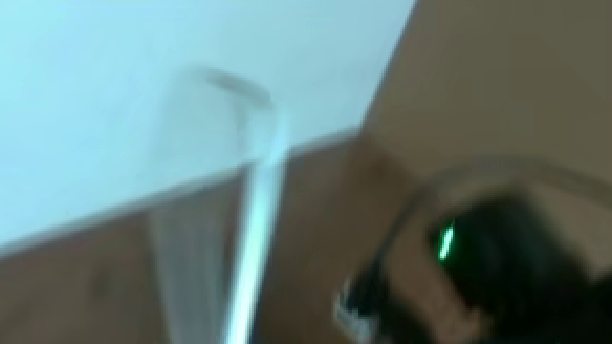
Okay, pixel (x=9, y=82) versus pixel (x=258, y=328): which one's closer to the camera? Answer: Pixel (x=9, y=82)
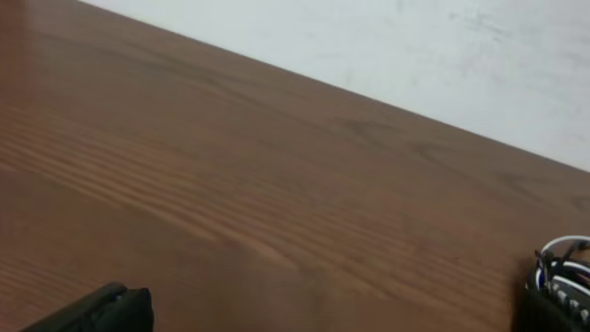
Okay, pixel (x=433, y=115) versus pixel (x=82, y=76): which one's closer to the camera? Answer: Pixel (x=82, y=76)
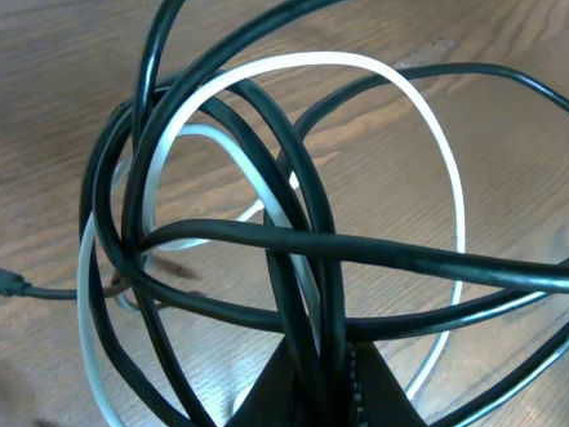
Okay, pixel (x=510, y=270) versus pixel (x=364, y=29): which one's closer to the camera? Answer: Pixel (x=510, y=270)
